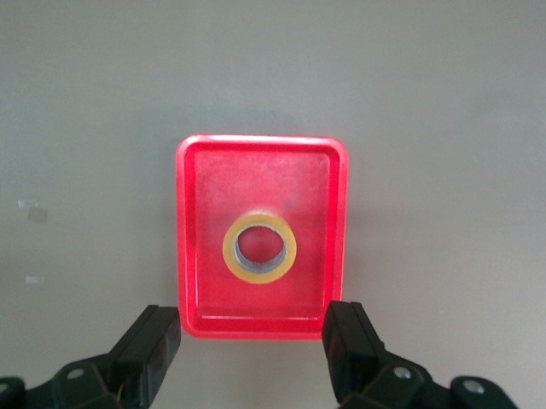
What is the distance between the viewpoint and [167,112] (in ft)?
1.717

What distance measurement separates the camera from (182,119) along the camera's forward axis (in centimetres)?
52.5

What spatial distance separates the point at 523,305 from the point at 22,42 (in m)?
0.935

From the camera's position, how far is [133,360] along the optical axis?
0.145m

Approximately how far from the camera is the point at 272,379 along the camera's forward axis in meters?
0.592

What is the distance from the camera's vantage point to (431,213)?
551mm

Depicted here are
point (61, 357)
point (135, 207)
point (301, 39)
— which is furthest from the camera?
point (61, 357)

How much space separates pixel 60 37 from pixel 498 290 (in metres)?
0.833

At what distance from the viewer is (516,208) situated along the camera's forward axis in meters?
0.551

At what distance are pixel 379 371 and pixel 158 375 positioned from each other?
0.104 m

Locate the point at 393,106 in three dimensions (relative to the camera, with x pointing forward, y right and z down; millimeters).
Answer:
(525, 189, -160)

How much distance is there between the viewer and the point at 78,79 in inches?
20.27

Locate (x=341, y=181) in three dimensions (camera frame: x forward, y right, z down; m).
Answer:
(0.519, 0.104, -0.039)

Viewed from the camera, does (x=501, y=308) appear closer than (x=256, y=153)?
No

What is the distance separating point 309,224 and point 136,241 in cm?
29.2

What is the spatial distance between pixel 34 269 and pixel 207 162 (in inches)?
13.86

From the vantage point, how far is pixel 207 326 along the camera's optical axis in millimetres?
555

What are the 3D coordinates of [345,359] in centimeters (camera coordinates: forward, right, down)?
(15.6, 3.4, 7.3)

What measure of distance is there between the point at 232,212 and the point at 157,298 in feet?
0.661

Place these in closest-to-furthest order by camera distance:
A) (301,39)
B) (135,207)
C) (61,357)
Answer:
(301,39)
(135,207)
(61,357)

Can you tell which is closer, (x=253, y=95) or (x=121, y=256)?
(x=253, y=95)

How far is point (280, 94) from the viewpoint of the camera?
0.521m
